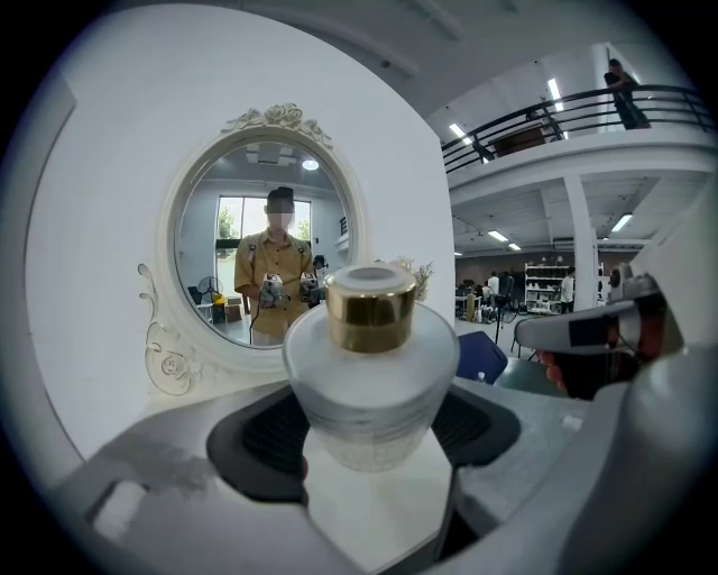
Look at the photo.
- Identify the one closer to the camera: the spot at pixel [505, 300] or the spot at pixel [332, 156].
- That's the spot at pixel [332, 156].
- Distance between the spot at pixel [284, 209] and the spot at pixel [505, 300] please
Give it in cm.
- Looks like 326.4 cm.
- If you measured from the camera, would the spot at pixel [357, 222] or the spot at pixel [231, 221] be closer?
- The spot at pixel [231, 221] is nearer the lens.
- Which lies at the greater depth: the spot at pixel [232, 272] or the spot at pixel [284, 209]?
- Farther: the spot at pixel [284, 209]
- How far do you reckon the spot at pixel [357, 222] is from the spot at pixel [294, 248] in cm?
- The distance is about 18.7 cm.
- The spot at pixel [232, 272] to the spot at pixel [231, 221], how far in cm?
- The distance is about 12.1 cm.
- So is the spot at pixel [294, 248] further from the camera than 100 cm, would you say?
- no
